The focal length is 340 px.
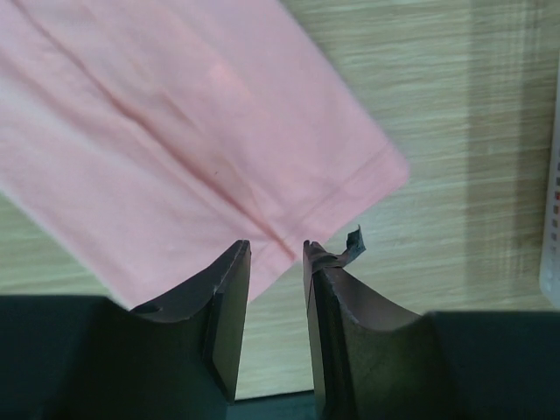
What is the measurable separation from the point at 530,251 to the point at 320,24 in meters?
0.245

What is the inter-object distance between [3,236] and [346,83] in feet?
0.897

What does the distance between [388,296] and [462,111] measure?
15.3 cm

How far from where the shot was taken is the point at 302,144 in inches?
9.80

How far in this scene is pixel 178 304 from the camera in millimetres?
79

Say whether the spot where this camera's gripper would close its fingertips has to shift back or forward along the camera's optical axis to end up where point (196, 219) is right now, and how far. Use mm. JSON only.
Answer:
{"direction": "forward", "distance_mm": 107}

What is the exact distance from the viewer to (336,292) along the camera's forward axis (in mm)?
91

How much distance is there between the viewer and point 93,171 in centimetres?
24.3

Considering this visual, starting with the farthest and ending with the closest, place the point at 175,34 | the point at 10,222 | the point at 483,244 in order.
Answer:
the point at 483,244 > the point at 10,222 > the point at 175,34

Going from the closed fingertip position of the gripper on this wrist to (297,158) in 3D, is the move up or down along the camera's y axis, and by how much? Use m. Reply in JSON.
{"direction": "up", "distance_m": 0.055}

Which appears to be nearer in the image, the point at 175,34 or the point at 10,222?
the point at 175,34

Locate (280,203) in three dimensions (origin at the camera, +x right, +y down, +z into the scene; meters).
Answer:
(-0.001, -0.005, 0.257)

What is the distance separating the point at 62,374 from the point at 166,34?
243 mm

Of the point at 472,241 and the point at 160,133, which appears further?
the point at 472,241

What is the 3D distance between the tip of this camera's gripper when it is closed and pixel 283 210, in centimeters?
11.1

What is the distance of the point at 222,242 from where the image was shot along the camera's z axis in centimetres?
26.1

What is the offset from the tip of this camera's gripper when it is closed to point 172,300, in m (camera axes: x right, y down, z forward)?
(-0.023, 0.004, -0.067)

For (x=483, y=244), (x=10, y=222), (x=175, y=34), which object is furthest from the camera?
(x=483, y=244)

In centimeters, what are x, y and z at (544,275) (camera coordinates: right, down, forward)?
(21.6, 5.4, 27.7)

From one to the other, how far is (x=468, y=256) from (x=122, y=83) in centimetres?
29.2

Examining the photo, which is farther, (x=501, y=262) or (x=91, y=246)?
(x=501, y=262)

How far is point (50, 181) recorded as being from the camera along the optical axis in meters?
0.243

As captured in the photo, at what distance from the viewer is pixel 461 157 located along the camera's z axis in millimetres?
258

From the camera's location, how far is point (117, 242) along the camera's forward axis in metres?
0.256

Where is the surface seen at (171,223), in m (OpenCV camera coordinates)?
(-0.082, 0.010, 0.255)

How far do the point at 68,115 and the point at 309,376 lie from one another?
10.83 inches

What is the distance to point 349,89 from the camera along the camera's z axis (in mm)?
242
